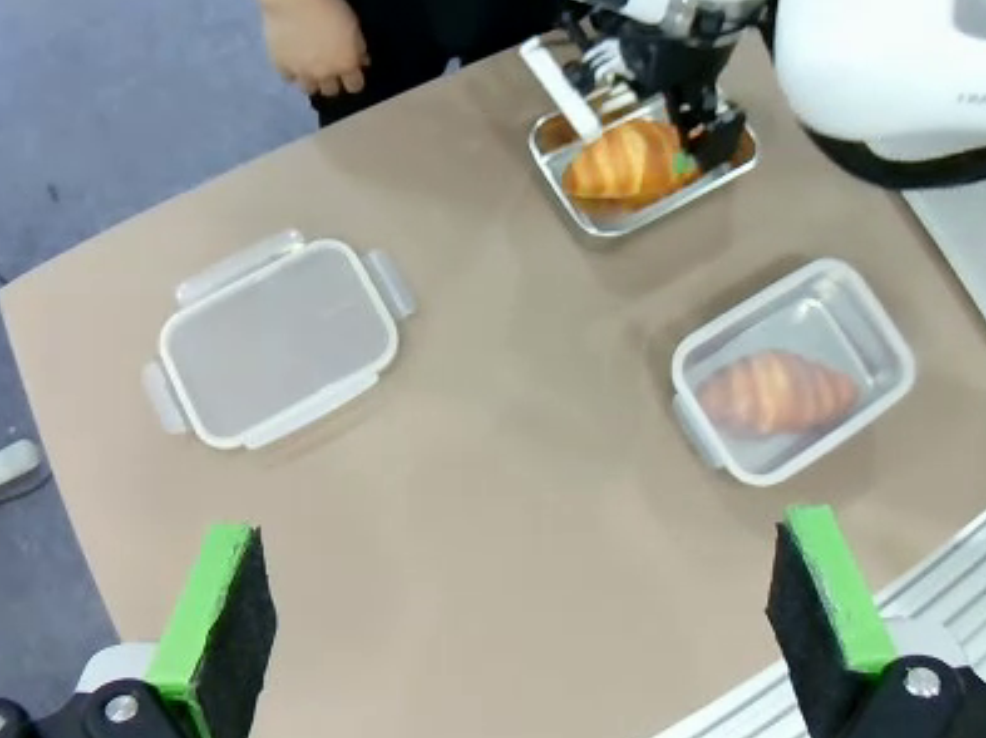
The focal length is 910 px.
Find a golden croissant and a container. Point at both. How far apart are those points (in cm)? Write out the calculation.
Golden croissant: pixel (768, 392), depth ≈ 71.4 cm
Container: pixel (819, 312), depth ≈ 77.5 cm
Offset in the image plane ≈ 8.9 cm
Depth offset = 77.5 - 71.4 = 6.1 cm
Total distance = sqrt(offset in the image plane^2 + depth offset^2) = sqrt(8.9^2 + 6.1^2) = 10.8 cm
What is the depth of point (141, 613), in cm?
66.0
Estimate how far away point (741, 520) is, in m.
0.714
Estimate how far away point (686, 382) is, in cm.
74.9
